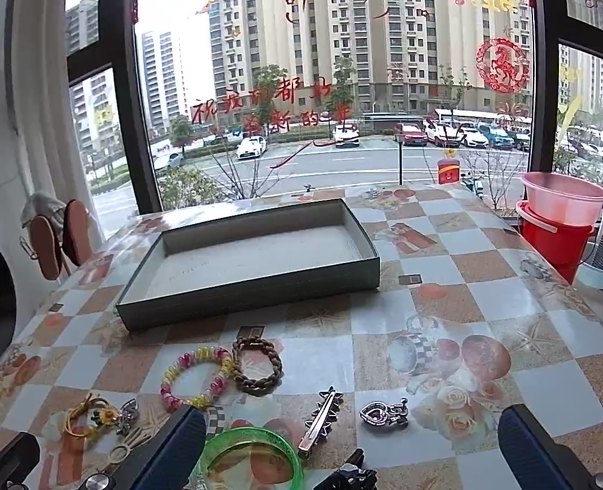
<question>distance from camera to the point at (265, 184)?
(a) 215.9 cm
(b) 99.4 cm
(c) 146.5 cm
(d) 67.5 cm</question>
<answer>(c)</answer>
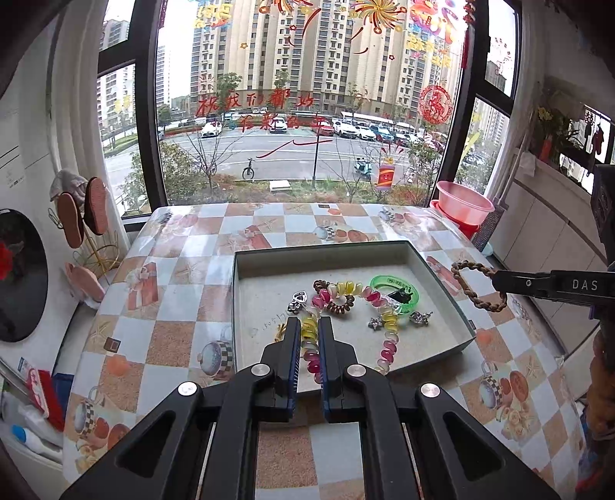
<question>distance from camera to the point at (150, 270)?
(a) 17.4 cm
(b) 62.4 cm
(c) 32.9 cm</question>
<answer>(c)</answer>
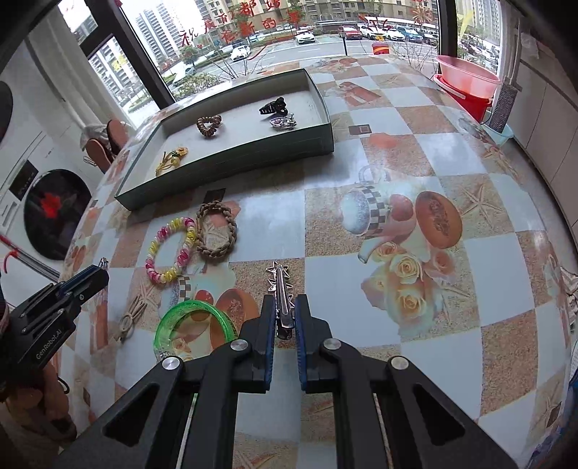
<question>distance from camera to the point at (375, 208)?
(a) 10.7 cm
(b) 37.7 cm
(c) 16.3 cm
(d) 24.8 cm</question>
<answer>(c)</answer>
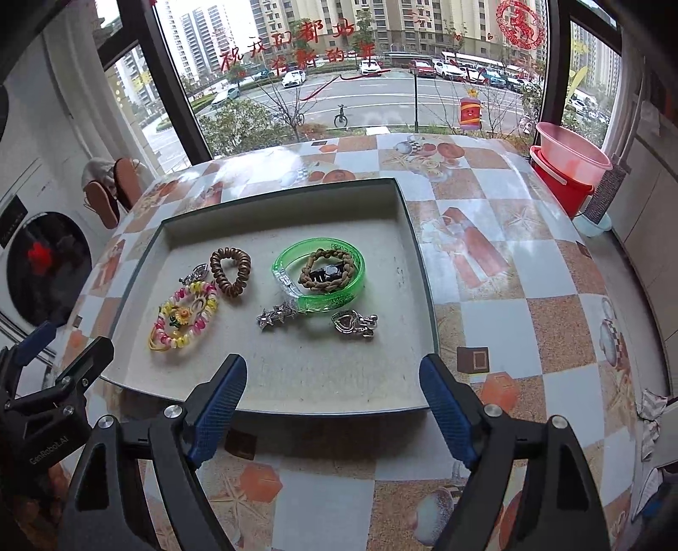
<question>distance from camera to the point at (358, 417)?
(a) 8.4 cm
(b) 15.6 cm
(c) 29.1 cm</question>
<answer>(b)</answer>
